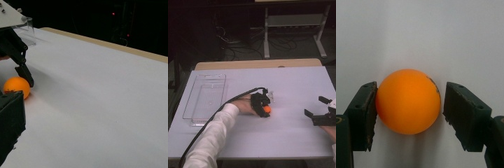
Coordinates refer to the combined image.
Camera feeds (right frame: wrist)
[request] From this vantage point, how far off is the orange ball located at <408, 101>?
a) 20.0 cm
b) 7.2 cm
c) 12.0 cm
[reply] b
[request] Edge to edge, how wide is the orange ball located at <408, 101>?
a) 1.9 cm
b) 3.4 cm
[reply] b
